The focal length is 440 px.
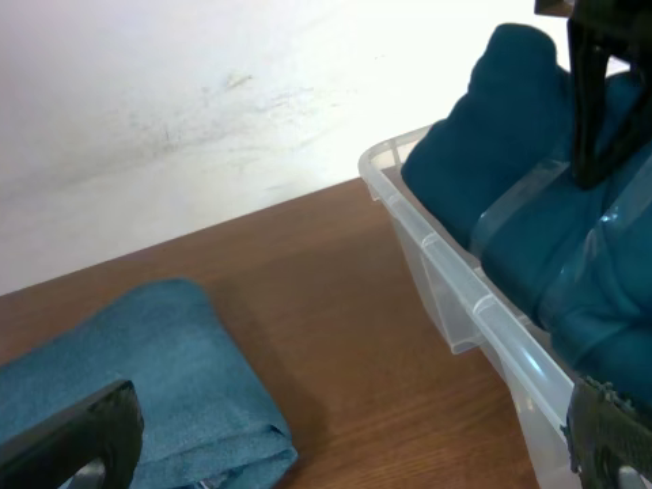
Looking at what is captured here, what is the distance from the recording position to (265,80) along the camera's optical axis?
558 mm

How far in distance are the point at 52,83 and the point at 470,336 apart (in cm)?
54.8

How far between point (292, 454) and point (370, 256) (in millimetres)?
229

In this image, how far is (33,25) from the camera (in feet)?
1.679

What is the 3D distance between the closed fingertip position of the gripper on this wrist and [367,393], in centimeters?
22.1

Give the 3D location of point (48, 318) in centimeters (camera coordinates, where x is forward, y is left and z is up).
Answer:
(56.0, 33.6, -9.0)

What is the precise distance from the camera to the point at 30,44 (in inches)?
20.47

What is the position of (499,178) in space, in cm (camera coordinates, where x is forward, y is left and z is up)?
(21.6, -8.8, 3.3)

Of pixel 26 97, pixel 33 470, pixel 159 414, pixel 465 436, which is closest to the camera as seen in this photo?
pixel 33 470

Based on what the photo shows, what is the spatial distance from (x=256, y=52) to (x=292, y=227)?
217 mm

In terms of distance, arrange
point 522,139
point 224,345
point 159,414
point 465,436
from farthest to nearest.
1. point 224,345
2. point 159,414
3. point 465,436
4. point 522,139

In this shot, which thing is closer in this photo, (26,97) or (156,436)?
(156,436)

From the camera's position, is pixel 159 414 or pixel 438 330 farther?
pixel 438 330

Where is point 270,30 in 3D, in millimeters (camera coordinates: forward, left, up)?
(531, 64, 255)

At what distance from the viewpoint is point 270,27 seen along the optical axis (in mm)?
530

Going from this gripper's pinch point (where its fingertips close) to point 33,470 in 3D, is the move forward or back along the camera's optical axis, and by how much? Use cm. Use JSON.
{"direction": "back", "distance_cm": 2.7}

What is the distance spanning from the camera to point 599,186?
0.186 meters

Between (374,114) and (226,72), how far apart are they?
194 mm

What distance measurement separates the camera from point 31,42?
20.45 inches

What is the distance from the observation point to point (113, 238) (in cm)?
63.9

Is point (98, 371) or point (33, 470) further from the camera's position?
point (98, 371)

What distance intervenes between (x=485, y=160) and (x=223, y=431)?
210 millimetres

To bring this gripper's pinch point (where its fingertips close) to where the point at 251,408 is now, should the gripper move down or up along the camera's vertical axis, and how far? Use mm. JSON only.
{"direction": "down", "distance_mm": 66}

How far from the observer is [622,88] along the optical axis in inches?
7.21

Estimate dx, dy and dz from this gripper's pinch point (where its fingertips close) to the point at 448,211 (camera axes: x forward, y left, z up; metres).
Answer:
(0.137, -0.060, 0.052)

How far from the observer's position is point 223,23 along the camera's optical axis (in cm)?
52.4

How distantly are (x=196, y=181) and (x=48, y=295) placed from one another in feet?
0.816
